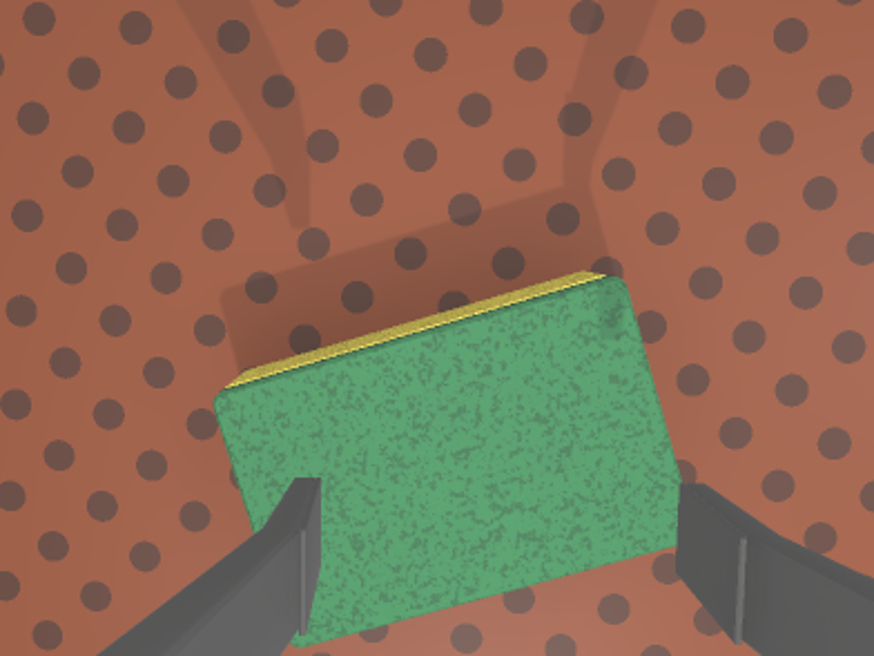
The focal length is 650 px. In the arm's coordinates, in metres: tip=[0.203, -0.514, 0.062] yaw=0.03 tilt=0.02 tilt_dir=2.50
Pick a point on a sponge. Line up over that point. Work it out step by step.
Sponge: pixel (462, 451)
Where the gripper would land: (473, 449)
Gap right in the picture ≈ -0.003 m
Gap up in the picture ≈ 0.000 m
Picture right, in the arm's axes = (cos(yaw), sin(yaw)) = (cos(0.03), sin(0.03)) = (1.000, 0.030)
Picture up, in the arm's axes = (-sin(yaw), cos(yaw)) = (-0.030, 1.000)
Move = gap right * picture right + gap up * picture up = -0.003 * (1.000, 0.030) + 0.000 * (-0.030, 1.000) = (-0.003, 0.000) m
Target = tip + move = (0.203, -0.514) + (-0.003, 0.000) = (0.200, -0.514) m
Length of the move = sqrt((-0.003)^2 + 0.000^2) = 0.003 m
Lined up before the move (within 0.02 m)? 0.003 < 0.02, so yes
